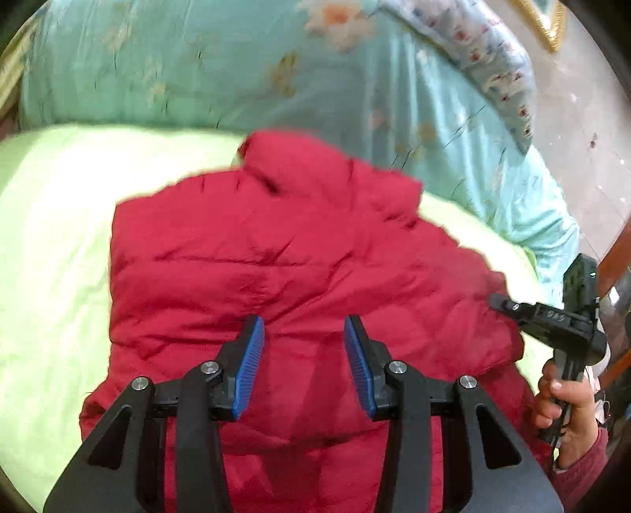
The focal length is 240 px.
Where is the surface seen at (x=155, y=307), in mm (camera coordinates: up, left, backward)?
(-28, 84, -116)

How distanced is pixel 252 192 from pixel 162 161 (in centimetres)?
14.9

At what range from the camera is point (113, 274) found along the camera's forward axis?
0.398ft

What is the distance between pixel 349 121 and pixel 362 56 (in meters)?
0.11

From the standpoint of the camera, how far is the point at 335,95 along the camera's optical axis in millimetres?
290

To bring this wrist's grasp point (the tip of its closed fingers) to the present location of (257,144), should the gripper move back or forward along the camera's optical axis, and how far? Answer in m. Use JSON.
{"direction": "forward", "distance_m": 0.115}

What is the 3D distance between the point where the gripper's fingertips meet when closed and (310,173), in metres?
0.18

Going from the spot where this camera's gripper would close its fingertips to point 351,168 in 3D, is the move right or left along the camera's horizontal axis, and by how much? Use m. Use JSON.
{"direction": "right", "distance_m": 0.062}

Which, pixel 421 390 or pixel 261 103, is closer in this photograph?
pixel 421 390

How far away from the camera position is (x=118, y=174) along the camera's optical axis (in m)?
0.22

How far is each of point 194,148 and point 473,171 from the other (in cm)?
54.7

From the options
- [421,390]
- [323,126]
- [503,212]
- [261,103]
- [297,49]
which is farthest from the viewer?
[503,212]

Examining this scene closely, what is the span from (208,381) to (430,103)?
453 millimetres

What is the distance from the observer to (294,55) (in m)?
0.23

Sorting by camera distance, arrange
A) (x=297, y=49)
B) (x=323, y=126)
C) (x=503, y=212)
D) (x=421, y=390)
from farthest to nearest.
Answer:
1. (x=503, y=212)
2. (x=323, y=126)
3. (x=297, y=49)
4. (x=421, y=390)

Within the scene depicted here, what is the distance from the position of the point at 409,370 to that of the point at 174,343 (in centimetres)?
11.6

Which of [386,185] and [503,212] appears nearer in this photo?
[386,185]

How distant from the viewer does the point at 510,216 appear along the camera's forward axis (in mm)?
537

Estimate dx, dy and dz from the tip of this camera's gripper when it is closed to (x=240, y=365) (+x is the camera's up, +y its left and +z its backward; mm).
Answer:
(-2, 22, 54)

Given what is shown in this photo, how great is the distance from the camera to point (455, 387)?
0.204ft

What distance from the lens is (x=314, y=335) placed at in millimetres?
138

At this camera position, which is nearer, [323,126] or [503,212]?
[323,126]

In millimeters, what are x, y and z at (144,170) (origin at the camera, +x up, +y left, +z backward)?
(105, 193, -234)

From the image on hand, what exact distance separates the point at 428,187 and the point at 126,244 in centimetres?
49.7

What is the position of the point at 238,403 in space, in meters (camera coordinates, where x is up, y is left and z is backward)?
(-0.044, 0.020, -0.062)

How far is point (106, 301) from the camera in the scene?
0.518ft

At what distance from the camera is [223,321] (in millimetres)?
127
